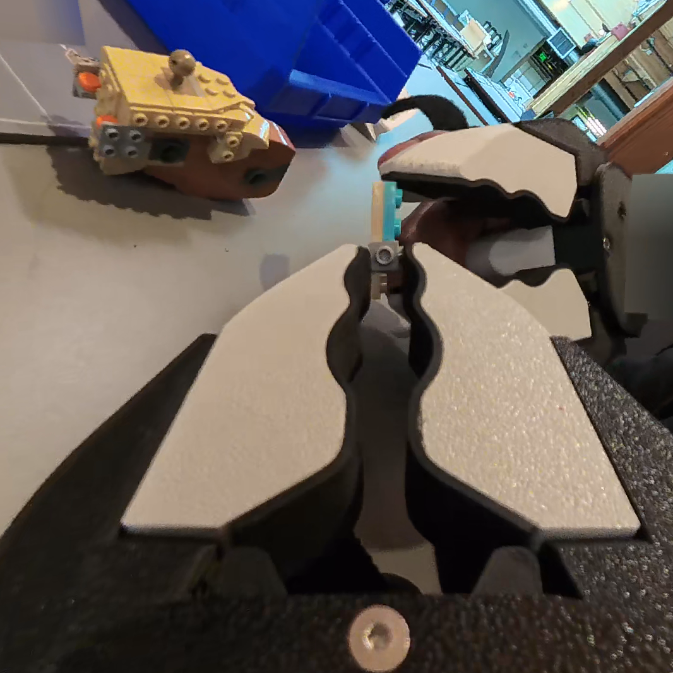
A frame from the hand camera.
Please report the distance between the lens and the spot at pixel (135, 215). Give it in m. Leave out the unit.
0.22
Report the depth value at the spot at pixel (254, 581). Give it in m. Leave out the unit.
0.06
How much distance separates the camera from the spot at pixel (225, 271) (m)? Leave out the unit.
0.24
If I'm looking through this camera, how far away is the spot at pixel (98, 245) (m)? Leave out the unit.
0.20
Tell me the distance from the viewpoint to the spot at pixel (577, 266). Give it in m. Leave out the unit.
0.19
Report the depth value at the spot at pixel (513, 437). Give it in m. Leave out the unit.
0.07
